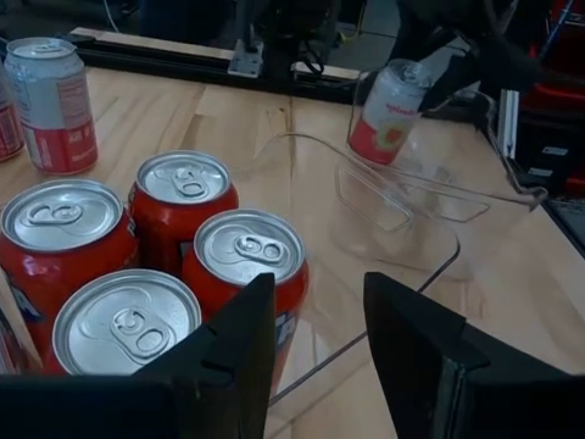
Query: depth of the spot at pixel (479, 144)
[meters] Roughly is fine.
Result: 0.64
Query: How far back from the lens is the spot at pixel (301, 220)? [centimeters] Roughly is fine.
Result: 42
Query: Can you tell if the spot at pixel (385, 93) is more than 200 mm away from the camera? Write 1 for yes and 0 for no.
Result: 1
